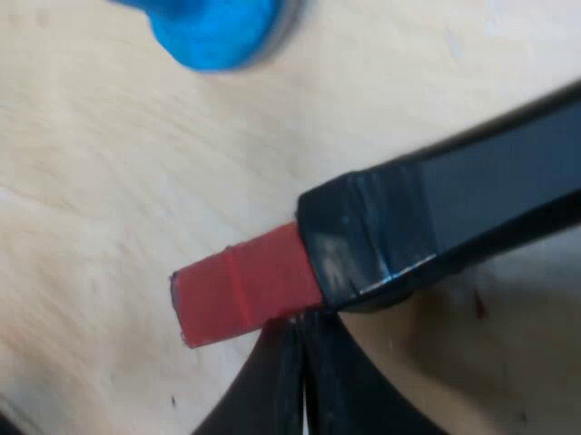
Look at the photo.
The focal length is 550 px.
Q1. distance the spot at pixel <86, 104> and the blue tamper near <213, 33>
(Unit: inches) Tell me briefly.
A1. Roughly 2.5 in.

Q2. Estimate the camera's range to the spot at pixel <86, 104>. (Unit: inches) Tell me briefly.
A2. 7.0 in.

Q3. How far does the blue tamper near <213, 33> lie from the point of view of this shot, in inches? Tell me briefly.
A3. Somewhere near 5.4 in.

